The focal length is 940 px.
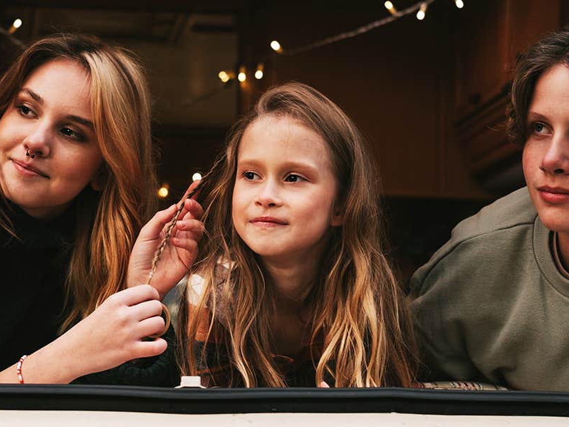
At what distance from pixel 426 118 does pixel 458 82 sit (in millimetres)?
179

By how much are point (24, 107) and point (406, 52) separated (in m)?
2.24

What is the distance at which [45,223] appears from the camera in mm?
1570

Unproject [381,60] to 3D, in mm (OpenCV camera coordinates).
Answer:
(362, -572, 3508)

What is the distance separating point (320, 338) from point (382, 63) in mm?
2211

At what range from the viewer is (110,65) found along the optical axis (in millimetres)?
1557

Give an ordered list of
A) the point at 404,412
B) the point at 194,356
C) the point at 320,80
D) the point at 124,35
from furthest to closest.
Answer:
the point at 124,35 → the point at 320,80 → the point at 194,356 → the point at 404,412

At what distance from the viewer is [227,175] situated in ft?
5.06

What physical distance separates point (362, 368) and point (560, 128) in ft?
1.46

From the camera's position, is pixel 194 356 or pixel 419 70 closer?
pixel 194 356

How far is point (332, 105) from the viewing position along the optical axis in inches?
60.3

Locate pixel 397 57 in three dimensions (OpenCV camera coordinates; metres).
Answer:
(0.42, -0.58, 3.52)

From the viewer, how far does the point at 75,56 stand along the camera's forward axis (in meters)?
1.55

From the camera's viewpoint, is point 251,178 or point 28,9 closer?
point 251,178

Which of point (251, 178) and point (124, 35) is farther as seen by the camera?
point (124, 35)

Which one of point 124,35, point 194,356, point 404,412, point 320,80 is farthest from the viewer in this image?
point 124,35

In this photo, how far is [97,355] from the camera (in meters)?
1.25

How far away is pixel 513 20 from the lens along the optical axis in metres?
2.93

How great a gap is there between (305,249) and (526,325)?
14.5 inches

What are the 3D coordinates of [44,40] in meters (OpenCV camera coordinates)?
(-0.40, -0.29, 1.57)

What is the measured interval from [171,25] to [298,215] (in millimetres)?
2965

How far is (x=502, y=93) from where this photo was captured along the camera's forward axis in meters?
2.93

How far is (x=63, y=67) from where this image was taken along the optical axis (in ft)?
5.01
